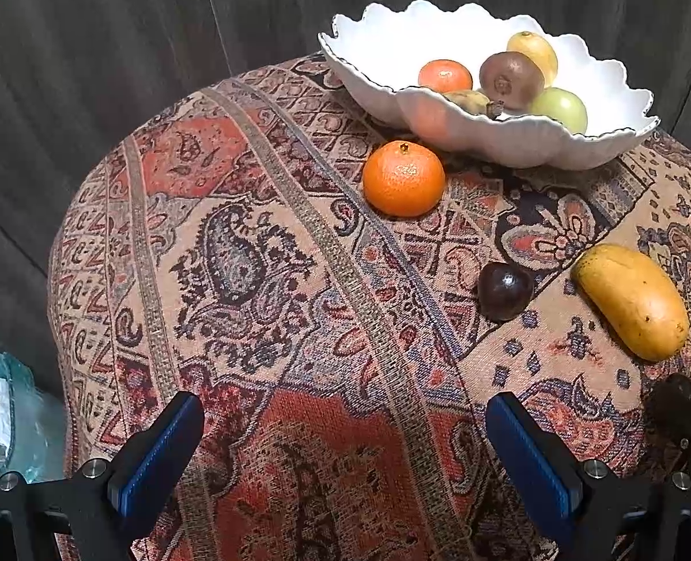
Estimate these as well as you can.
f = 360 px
Relative to the mango at (x=633, y=300), how far back does the mandarin at (x=404, y=179) sit? Use m.
0.052
In the actual world, the mango at (x=633, y=300) is how far from the mandarin at (x=404, y=179)? Use m.
0.135
If I'm looking through this camera, how far away is the bowl at (x=533, y=146)? Use m.
0.168
Work out which of the spot at pixel (x=539, y=499) and the spot at pixel (x=486, y=457) is closer to the camera.
spot at pixel (x=539, y=499)
Find the distance between the spot at pixel (x=362, y=255) and the camera. Use m.
0.188
Depth to the spot at pixel (x=287, y=400), please. Use m.
0.146
What is the true 3D distance from the spot at pixel (x=539, y=499) to the spot at pixel (x=287, y=400)? Use m.
0.109
Distance of the spot at pixel (x=464, y=484) from the lens? Use m.
0.121
